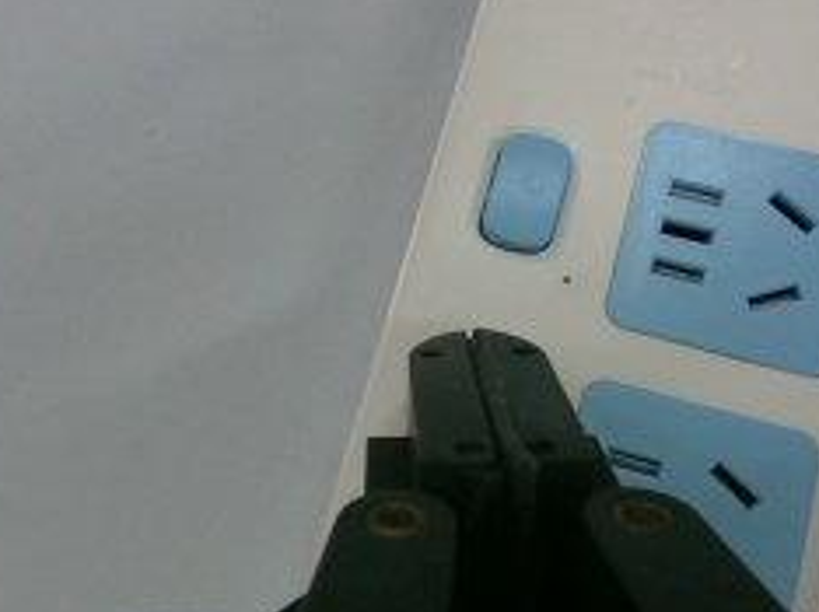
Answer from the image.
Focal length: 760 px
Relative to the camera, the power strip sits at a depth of 4.5 in.
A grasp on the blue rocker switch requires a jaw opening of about 0.5 in.
